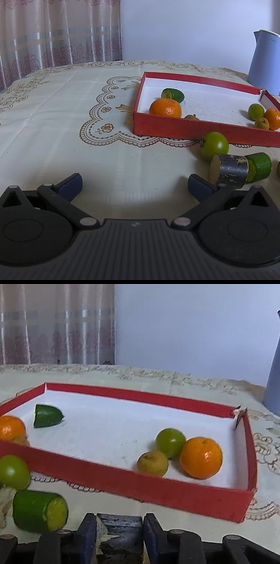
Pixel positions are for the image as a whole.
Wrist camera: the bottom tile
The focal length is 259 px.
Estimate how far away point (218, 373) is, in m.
1.05
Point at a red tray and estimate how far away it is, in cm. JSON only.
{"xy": [115, 477], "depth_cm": 21.5}
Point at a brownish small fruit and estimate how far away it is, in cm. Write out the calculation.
Position in the image: (153, 463)
Edges: (137, 459), (168, 466)
Size in pixels = √((168 - 137)² + (466 - 459)²) = 32 px
Physical size ≈ 3.0 cm
Distance = focal length × physical size / size in pixels = 259 × 3.0 / 32 = 24.3 cm
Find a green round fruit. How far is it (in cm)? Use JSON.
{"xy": [170, 442], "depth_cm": 26.1}
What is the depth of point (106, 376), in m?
0.56
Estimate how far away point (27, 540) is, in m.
0.18
